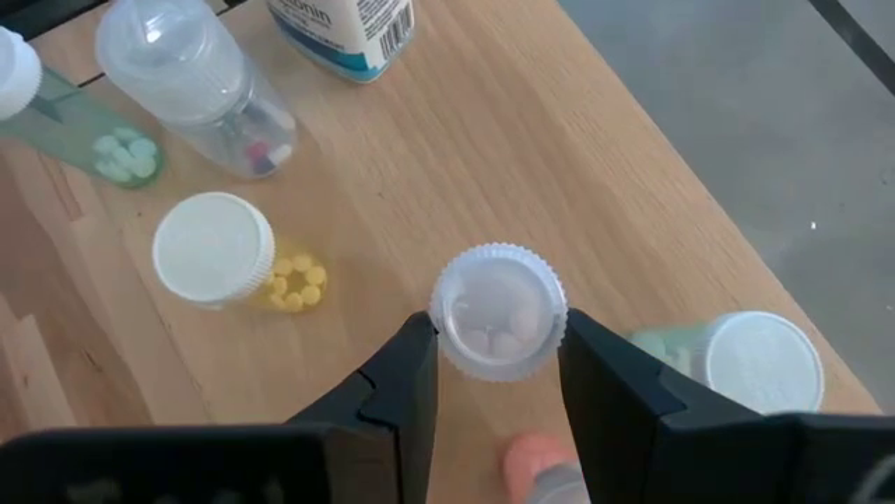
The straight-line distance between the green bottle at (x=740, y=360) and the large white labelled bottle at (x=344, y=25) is 5.9 in.
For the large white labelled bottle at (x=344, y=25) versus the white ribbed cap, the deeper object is the large white labelled bottle.
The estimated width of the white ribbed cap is 1.2 in.
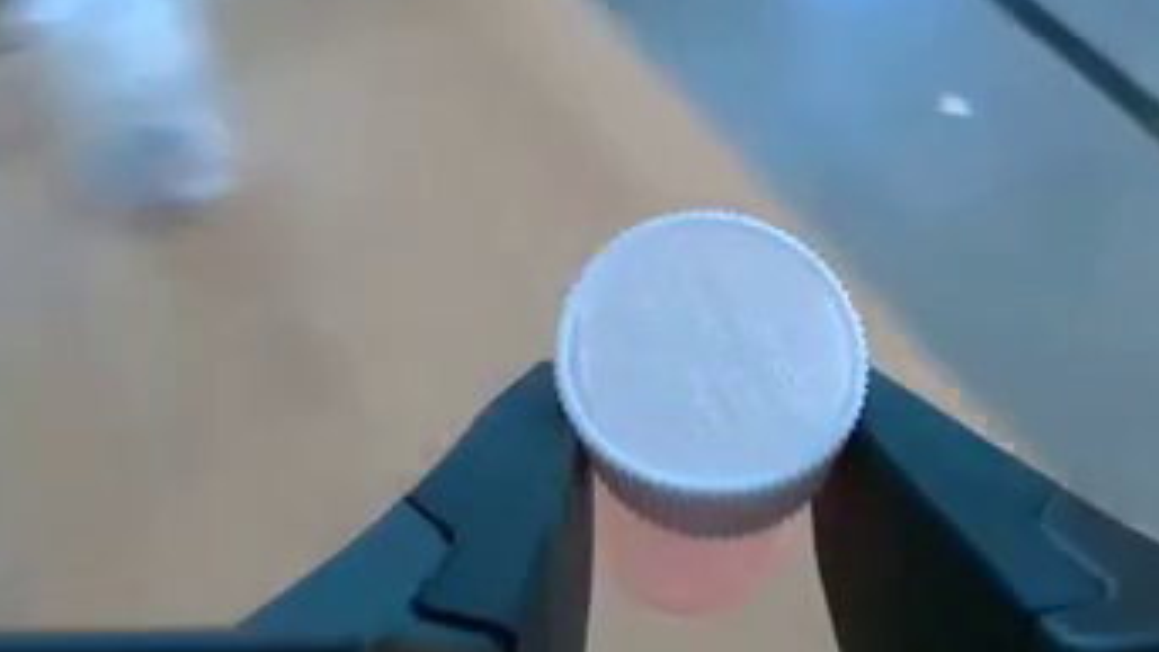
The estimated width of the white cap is 1.0 in.
